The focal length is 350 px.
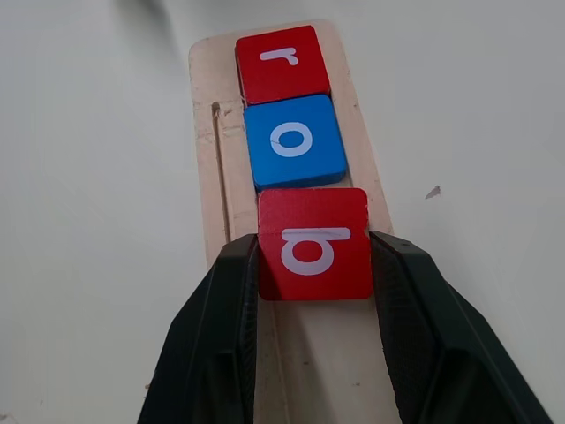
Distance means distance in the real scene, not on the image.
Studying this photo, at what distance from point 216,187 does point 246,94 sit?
34 mm

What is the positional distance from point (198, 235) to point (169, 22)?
9.3 centimetres

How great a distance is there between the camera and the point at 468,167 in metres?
0.117

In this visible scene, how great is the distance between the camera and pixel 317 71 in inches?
4.67

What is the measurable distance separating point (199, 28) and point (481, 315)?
0.140 m

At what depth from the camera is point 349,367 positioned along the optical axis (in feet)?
0.315

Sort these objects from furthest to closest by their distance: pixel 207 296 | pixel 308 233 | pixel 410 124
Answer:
pixel 410 124
pixel 308 233
pixel 207 296

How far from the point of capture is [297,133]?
0.365ft

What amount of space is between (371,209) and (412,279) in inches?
1.58

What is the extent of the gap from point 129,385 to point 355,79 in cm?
12.6

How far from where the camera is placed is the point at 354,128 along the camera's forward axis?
0.380ft

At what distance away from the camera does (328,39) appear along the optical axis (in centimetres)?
12.9

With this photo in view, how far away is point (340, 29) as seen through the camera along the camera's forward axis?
137mm

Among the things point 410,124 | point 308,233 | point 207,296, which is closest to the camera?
point 207,296

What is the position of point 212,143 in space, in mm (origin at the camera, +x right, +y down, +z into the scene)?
(-22, -23, 117)

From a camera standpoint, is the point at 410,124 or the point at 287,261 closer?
the point at 287,261

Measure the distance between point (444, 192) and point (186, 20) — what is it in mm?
121

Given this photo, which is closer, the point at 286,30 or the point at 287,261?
the point at 287,261

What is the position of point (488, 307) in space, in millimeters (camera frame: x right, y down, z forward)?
(63, 29, 103)

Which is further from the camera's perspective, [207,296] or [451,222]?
[451,222]

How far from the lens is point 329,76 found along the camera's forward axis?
0.400ft

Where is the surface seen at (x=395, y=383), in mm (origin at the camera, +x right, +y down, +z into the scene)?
(27, 40, 81)

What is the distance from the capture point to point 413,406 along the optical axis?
0.230 ft
